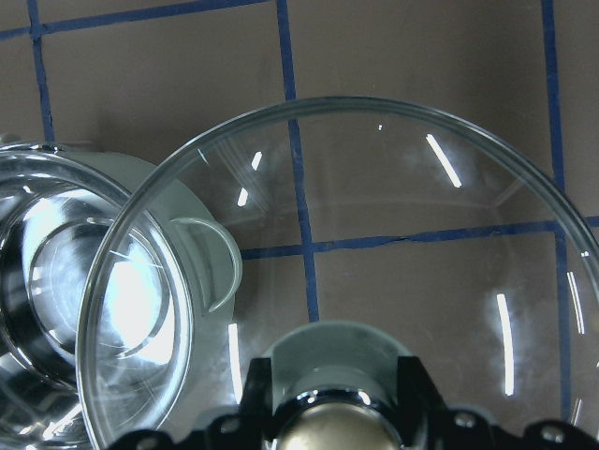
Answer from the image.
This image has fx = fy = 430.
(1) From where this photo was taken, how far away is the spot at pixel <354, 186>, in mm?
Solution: 409 millimeters
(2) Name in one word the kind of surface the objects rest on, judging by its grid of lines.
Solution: Tiles
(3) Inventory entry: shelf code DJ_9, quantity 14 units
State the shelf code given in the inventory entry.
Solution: DJ_9
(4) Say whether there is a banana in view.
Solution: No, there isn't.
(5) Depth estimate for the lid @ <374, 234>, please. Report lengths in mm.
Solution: 412 millimeters
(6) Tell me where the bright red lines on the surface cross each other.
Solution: The lines that cross on the surface are dark blue, not red.
